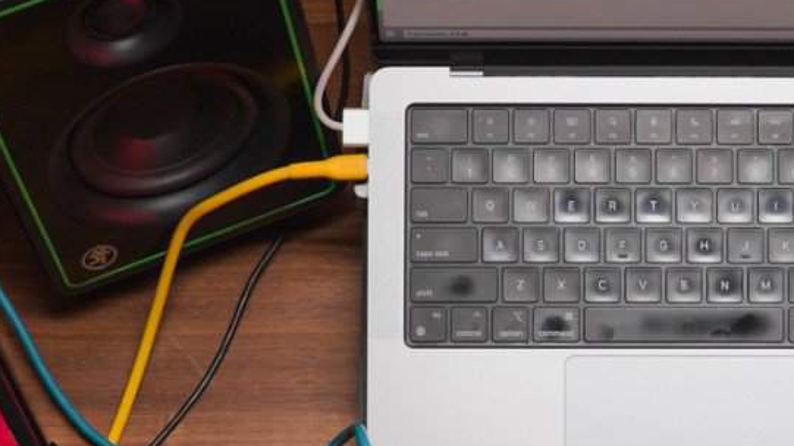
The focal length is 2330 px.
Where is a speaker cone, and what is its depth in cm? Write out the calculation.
Location: (165, 129)
Edges: (72, 166), (257, 96)
Size in the image = √((257 - 72)² + (166 - 96)²) = 198 px
Actual size ≈ 8.9 cm
Distance = focal length · actual size / size in the image = 2330 · 8.9 / 198 = 104.7 cm
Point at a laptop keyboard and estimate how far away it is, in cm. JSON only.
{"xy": [702, 226], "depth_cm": 103.2}
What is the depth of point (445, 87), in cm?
103.0
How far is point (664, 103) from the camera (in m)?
1.032
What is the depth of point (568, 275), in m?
1.027
